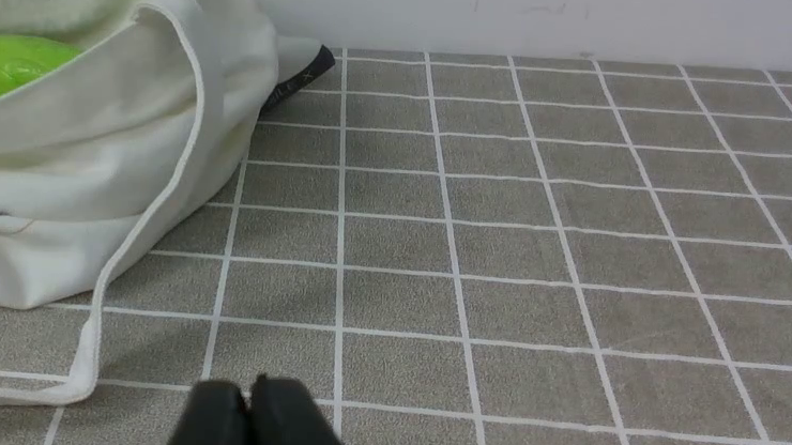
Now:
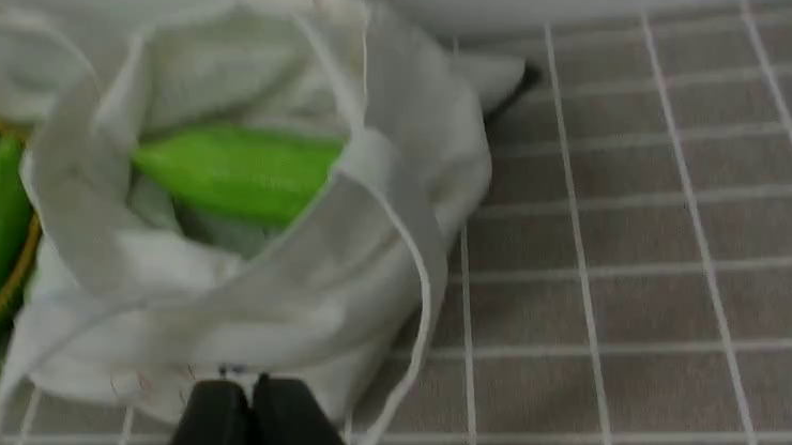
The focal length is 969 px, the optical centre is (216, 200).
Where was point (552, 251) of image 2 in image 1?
[318, 197]
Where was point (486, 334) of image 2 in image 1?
[246, 247]
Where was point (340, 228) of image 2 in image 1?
[129, 80]
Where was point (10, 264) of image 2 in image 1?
out of view
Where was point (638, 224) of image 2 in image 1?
[396, 186]
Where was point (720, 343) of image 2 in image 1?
[450, 274]
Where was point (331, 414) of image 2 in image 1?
[84, 276]
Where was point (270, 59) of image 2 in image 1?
out of view
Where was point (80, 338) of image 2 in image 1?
out of view
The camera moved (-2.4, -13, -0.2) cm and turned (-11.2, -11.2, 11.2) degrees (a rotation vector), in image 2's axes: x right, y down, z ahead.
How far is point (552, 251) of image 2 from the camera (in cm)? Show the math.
Match in image 1: (318, 197)
Lens distortion: small
Without the rotation = (318, 197) rotated by (11.2, 11.2, -11.2) degrees = (498, -39)
Shift in y = -39 - 251 = -290 px
Pixels from centre = -39 - 200 = -239 px
Depth = (focal length × move down - pixels from centre × move ahead) / shift = (969 × (-13) - (-239) × (-0.2)) / (-290) = (-12597 - 47.8) / (-290) = -12644.8 / (-290) = 43.6 cm
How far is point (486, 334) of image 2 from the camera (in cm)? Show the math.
Match in image 1: (246, 247)
Lens distortion: small
Without the rotation = (246, 247) rotated by (11.2, 11.2, -11.2) degrees = (430, 30)
Shift in y = 30 - 334 = -304 px
Pixels from centre = 30 - 200 = -170 px
Depth = (focal length × move down - pixels from centre × move ahead) / shift = (969 × (-13) - (-170) × (-0.2)) / (-304) = (-12597 - 34) / (-304) = -12631 / (-304) = 41.5 cm
